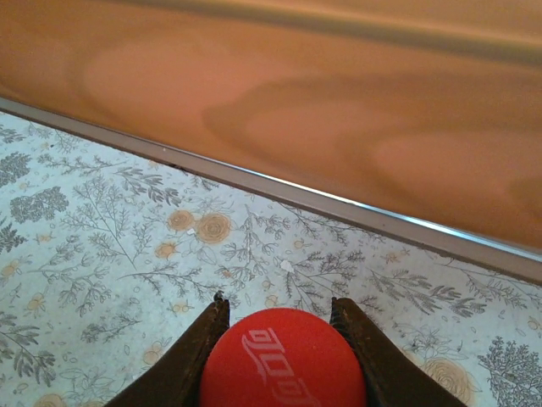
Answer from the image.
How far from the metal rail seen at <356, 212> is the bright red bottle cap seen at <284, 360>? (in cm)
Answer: 32.9 cm
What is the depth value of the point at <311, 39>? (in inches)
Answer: 10.9 in
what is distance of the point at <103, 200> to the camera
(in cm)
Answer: 39.6 cm
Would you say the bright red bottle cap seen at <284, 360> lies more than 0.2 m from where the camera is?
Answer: no
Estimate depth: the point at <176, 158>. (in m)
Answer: 0.441 m
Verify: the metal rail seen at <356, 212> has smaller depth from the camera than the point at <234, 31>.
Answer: no
